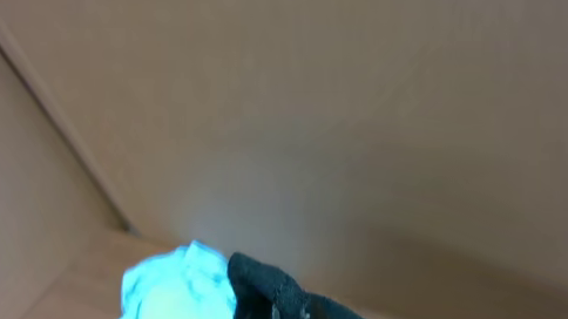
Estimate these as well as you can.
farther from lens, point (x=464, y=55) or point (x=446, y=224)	Point (x=446, y=224)
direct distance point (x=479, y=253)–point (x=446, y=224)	58 millimetres
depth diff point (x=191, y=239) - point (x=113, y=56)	263 millimetres
